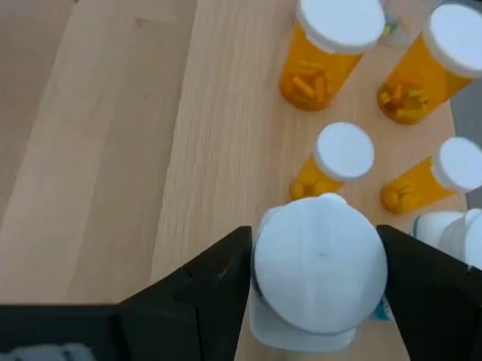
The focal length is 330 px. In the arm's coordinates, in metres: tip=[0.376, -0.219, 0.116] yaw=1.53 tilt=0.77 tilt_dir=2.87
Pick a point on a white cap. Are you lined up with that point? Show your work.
White cap: at (462, 38)
Spot straight below the gripper: (257, 276)
Offset right in the image ≈ 0.090 m
Offset up in the image ≈ 0.114 m
Image right, in the arm's axes = (cos(yaw), sin(yaw)) = (cos(1.53), sin(1.53)) = (0.041, 0.999)
Image up, in the arm's axes = (-sin(yaw), cos(yaw)) = (-0.999, 0.041)
Move = offset right × image right + offset up × image up = 0.090 × (0.041, 0.999) + 0.114 × (-0.999, 0.041) = (-0.110, 0.095) m
Target = tip + move = (0.376, -0.219) + (-0.110, 0.095) = (0.266, -0.124) m
Length of the move = √((-0.110)² + 0.095²) = 0.145 m
Lined up (within 0.02 m)? 0.145 ≥ 0.02, so no
